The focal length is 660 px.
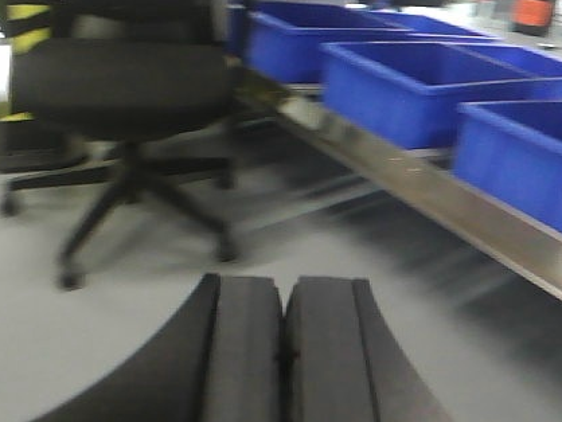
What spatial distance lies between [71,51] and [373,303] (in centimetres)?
154.0

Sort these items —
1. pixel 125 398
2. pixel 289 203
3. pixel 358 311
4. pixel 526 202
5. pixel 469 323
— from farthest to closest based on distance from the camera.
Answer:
1. pixel 289 203
2. pixel 469 323
3. pixel 526 202
4. pixel 358 311
5. pixel 125 398

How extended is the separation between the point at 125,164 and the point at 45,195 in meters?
0.322

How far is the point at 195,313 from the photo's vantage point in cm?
10.8

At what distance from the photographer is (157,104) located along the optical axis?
133.4cm

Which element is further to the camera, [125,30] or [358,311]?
[125,30]

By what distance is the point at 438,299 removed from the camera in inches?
62.65

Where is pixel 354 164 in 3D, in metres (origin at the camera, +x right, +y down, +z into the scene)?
(0.170, -0.108, 1.538)

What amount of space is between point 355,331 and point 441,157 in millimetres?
1371

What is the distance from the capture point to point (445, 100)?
4.653 ft

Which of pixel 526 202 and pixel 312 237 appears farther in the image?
pixel 312 237

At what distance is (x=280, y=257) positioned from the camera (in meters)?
1.668

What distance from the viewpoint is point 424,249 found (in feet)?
5.812

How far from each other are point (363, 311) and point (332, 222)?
173.0 cm

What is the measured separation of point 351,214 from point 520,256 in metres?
0.697

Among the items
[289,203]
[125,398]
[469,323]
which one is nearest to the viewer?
[125,398]

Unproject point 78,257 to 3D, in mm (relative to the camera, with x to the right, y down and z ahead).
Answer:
(-479, 110, 1585)

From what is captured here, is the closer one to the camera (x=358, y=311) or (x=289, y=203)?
(x=358, y=311)

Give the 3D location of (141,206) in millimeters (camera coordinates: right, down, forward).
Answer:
(-379, -13, 1814)

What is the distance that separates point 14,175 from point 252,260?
0.758m

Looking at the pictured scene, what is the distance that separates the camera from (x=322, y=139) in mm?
1616

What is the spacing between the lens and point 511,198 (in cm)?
126.9

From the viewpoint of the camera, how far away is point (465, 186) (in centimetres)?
131.7
